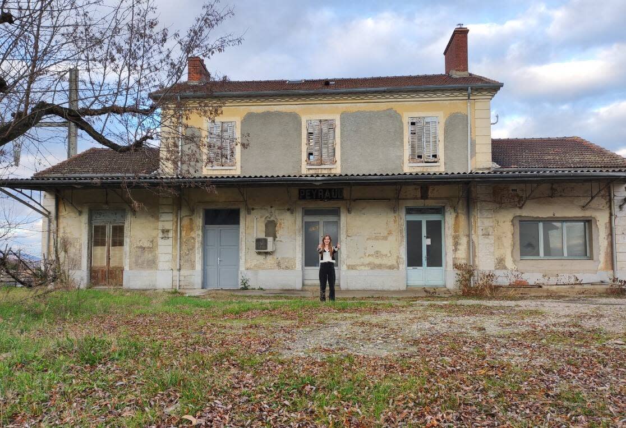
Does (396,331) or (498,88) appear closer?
(396,331)

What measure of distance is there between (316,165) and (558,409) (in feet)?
34.0

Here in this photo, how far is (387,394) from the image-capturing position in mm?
3967

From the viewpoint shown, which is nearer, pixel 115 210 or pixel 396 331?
pixel 396 331

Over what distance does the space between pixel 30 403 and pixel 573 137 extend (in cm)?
1651

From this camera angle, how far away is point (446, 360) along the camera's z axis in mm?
4824

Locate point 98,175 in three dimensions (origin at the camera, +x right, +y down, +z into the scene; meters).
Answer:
(-6.26, -1.13, 13.29)

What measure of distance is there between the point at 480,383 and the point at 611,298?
9.26m

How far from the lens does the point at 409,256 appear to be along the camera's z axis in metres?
13.2

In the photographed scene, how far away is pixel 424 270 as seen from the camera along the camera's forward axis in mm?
13070

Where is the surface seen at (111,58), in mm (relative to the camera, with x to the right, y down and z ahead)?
(-3126, -2424, 7082)

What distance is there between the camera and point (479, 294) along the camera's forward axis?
39.0 ft

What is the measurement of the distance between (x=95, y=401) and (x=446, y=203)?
10.9 meters

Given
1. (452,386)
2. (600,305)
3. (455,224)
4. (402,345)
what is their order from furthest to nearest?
(455,224), (600,305), (402,345), (452,386)

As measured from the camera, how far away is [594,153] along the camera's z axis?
1370cm

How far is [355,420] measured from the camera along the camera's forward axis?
3.55 metres

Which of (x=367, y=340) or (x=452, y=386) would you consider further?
(x=367, y=340)

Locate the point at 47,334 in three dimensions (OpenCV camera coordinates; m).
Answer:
(-3.45, 1.56, 5.92)

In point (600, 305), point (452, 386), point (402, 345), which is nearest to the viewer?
point (452, 386)

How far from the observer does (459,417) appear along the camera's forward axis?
359 centimetres

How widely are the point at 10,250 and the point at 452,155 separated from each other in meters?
10.9

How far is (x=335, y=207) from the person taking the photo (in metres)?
13.3

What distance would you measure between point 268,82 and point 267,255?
636 cm
